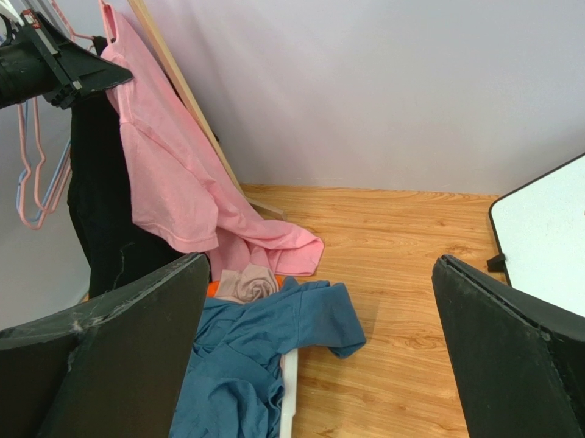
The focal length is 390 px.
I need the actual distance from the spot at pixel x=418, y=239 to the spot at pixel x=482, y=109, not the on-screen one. 25.5 cm.
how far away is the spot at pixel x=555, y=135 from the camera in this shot 62.7 cm.
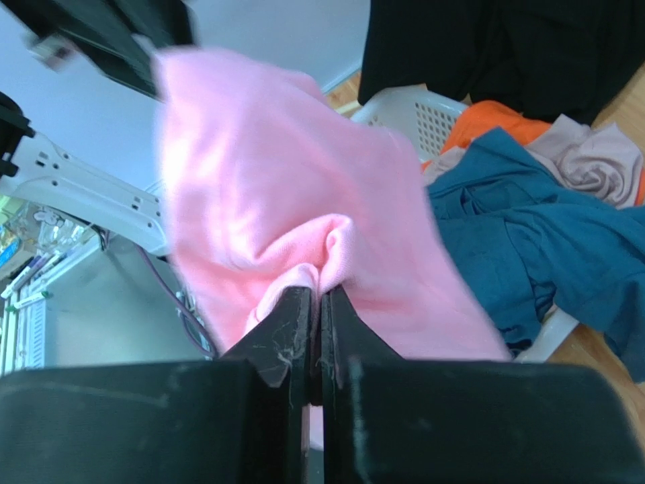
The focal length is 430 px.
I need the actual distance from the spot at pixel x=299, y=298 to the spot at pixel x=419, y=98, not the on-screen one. 48.5 cm.
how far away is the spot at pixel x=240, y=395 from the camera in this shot 3.6 cm.
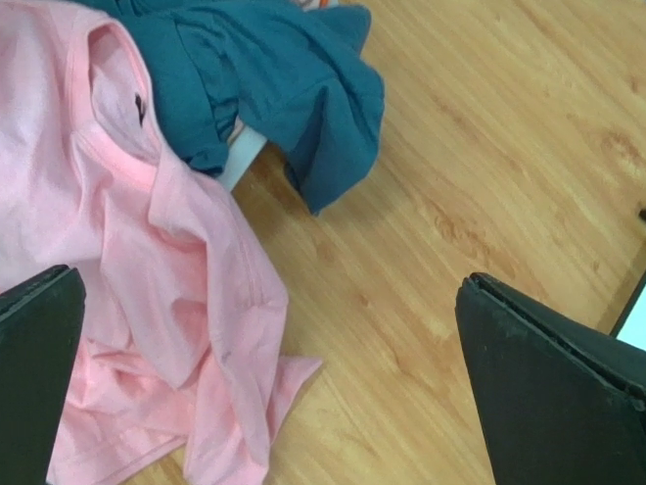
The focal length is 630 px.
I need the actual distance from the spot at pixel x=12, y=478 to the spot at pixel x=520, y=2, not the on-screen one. 65.2 cm.
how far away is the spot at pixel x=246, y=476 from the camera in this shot 44.9 cm.
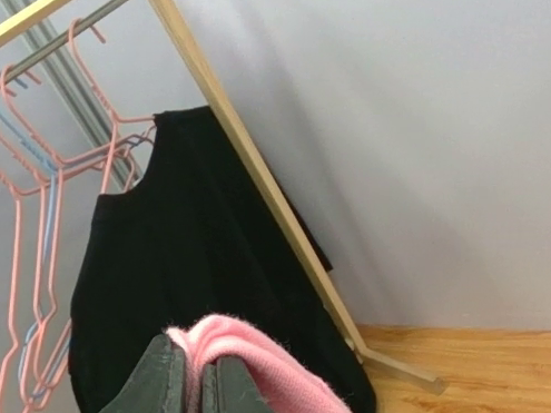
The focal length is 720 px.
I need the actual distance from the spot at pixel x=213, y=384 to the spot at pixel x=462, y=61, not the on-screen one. 67.1 cm.
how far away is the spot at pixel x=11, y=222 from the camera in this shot 95.3 cm.
